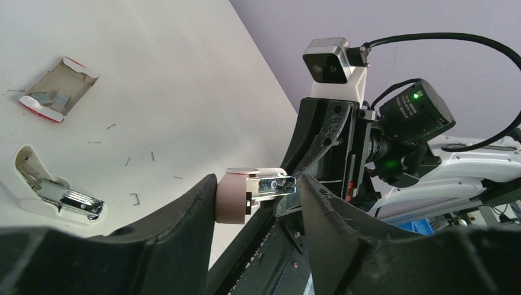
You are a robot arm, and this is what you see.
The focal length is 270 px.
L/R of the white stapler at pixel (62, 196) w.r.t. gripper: Left
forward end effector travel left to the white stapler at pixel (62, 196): 3 cm
